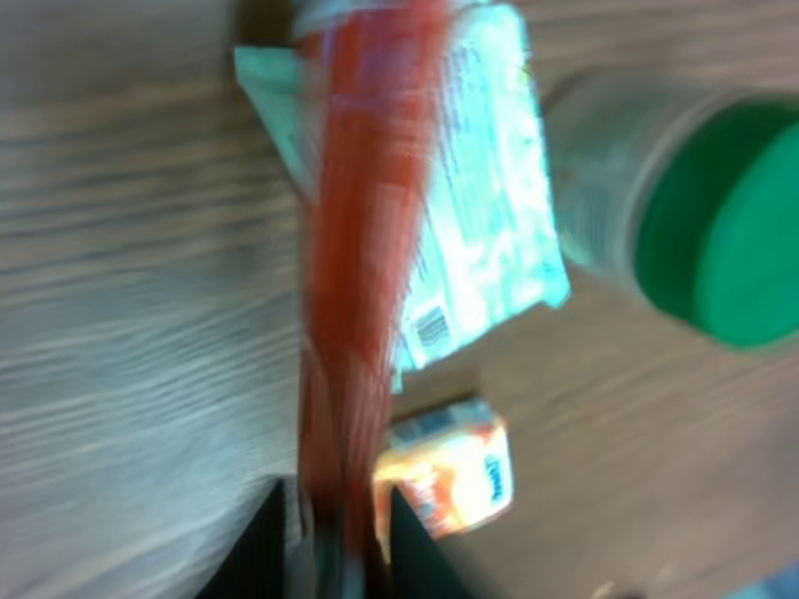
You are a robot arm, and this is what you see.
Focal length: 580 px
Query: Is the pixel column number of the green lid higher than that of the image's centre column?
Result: Yes.
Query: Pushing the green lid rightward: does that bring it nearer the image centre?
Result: No.
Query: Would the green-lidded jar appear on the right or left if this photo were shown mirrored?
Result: Left.
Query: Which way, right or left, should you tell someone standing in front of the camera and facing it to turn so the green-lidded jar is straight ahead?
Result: Left.
